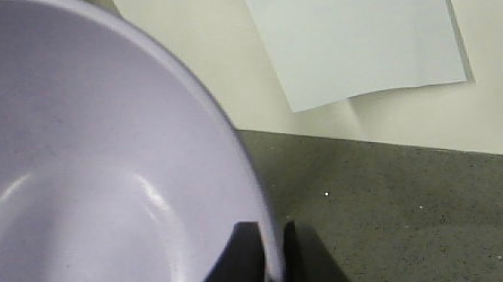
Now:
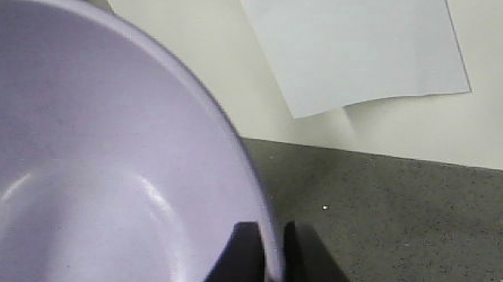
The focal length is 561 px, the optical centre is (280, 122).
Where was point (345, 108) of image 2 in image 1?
[345, 100]
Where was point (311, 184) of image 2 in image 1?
[312, 172]
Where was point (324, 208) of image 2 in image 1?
[326, 194]
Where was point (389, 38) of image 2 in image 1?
[388, 27]
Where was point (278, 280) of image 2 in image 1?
on the gripper
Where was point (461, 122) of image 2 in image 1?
[458, 108]
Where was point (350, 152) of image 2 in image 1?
[350, 141]
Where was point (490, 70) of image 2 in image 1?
[485, 56]
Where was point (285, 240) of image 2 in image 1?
on the gripper
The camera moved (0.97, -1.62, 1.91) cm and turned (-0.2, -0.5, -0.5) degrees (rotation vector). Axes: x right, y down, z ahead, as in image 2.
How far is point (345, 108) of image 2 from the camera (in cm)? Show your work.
Same point in image 1: (345, 100)
Lens distortion: small
Corrected for the turn = (345, 100) rotated by (0.2, 0.5, 0.5) degrees = (350, 99)
Shift in y = 99 − 108 = -9 px, too small to triangulate
Estimated depth ≈ 74.0 cm
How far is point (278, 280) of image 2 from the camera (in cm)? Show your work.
Same point in image 1: it moves with the camera, so can't triangulate
Estimated depth ≈ 10.2 cm
